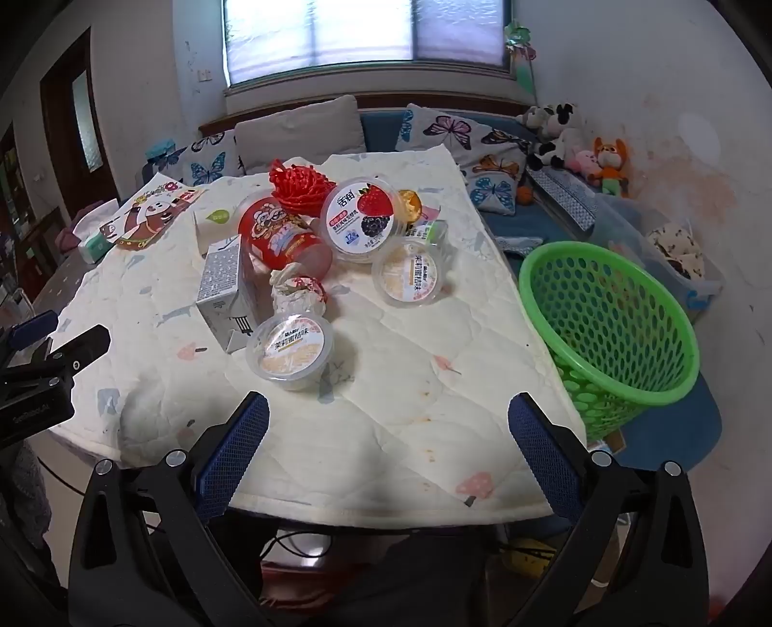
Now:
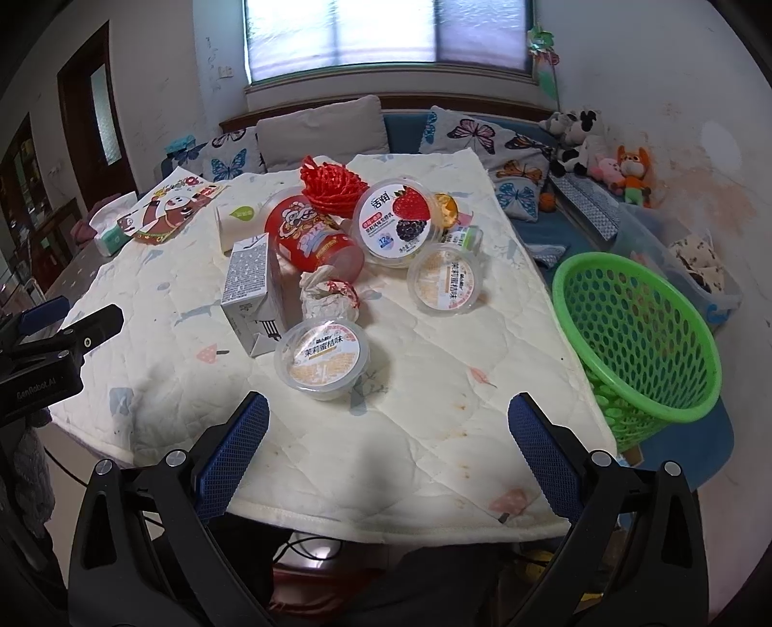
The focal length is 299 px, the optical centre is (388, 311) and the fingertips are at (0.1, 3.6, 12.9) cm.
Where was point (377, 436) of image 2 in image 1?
[344, 423]
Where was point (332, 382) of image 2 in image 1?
[298, 371]
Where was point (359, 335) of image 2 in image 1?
[324, 327]
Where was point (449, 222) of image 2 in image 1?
[413, 216]
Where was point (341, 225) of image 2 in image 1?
[310, 225]
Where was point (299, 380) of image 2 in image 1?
[269, 371]
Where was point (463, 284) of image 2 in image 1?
[427, 276]
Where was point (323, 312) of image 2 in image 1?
[292, 307]
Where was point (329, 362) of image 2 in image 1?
[296, 353]
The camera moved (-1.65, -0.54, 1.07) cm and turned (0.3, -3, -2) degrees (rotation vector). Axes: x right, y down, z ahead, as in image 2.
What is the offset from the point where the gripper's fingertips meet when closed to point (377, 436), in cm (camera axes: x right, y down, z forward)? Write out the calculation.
Match in image 1: (344, 423)
Lens distortion: too large to triangulate
Estimated depth ~ 19.5 cm
Right of the camera ~ -0.8 cm
Down from the camera ~ 8.7 cm
From the fingertips = (right, down, depth) - fingertips = (-0.8, 8.7, 19.5) - (0.1, 3.6, 12.9) = (-0.9, 5.1, 6.6) cm
Is that point where the fingertips would close? no
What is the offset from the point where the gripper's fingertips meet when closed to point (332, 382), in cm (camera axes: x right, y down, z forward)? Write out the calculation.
Match in image 1: (298, 371)
Lens distortion: too large to triangulate
Estimated depth ~ 18.7 cm
Right of the camera ~ -3.6 cm
Down from the camera ~ 4.6 cm
From the fingertips = (right, down, depth) - fingertips = (-3.6, 4.6, 18.7) - (0.1, 3.6, 12.9) = (-3.7, 1.0, 5.8) cm
Is that point where the fingertips would close? no
